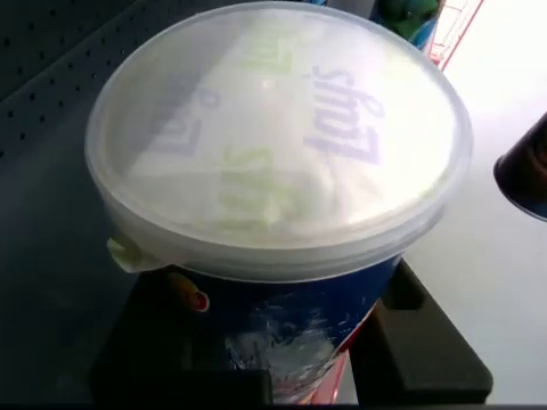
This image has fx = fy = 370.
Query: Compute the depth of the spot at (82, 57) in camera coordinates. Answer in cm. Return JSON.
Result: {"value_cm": 36.4}
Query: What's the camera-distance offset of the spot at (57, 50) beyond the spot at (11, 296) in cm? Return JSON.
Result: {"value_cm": 8.1}
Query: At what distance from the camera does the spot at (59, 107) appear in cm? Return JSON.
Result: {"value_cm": 35.5}
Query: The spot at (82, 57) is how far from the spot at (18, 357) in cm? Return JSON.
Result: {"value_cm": 28.4}
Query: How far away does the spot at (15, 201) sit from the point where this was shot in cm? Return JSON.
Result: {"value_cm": 29.9}
